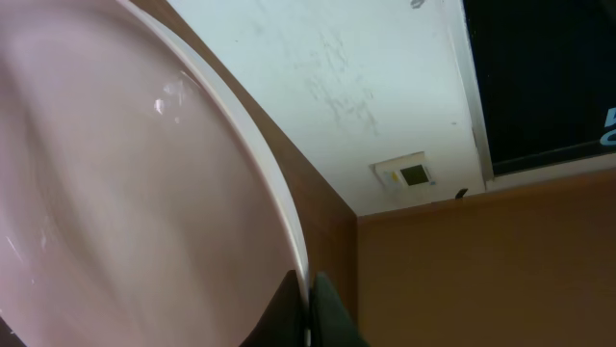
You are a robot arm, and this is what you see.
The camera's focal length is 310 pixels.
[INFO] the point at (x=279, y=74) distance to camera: 57.1 centimeters
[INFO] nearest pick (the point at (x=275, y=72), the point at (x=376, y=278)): The point at (x=275, y=72)
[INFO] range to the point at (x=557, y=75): 57.5 centimeters
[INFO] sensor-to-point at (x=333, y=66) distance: 54.6 centimeters
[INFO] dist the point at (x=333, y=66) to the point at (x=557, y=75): 42.1 centimeters
